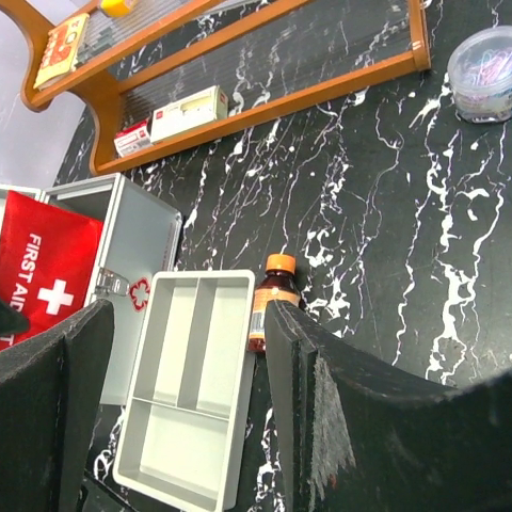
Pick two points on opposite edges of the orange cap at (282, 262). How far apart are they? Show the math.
True size ≈ 2.8 cm
Endpoints: (266, 261), (295, 264)
Size in pixels = √((295 - 266)² + (264 - 261)²) = 29 px
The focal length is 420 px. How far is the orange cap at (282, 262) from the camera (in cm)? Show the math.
Depth = focal length × true size / size in pixels = 420 × 2.8 / 29 = 40.6 cm
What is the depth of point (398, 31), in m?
0.460
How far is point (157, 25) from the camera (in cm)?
45.3
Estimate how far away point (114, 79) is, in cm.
72.3
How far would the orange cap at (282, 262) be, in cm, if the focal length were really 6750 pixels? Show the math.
Depth = focal length × true size / size in pixels = 6750 × 2.8 / 29 = 651.7 cm
